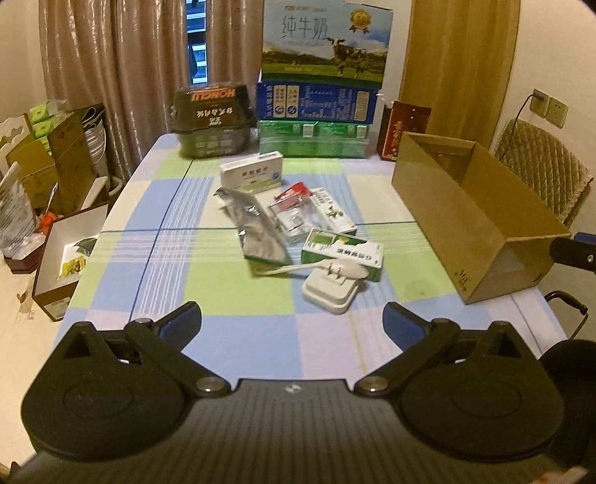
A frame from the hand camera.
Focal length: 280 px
By my estimate, the point at 472,176 is 564 mm from the camera.
By my estimate, the point at 204,122 is 567 mm from the camera.
By my estimate, the point at 121,80 is 1189 mm from the camera.
By my estimate, the point at 161,34 is 1092 mm from the camera.
By my estimate, the point at 237,253 is 421 mm from the camera.
By my estimate, the point at 98,216 is 753 mm from the camera.
The camera sees the point at 279,79 at a depth of 531 mm.
